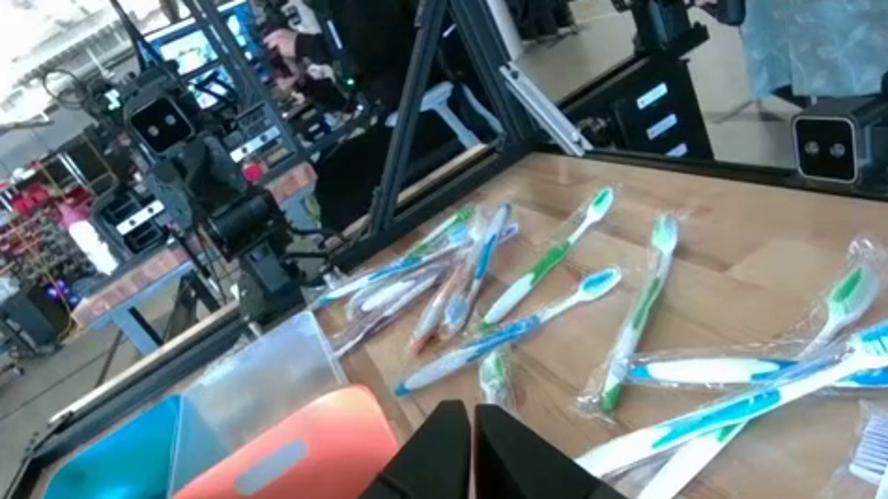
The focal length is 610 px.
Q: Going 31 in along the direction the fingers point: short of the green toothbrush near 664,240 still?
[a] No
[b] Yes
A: a
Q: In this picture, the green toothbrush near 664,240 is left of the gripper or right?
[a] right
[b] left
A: a
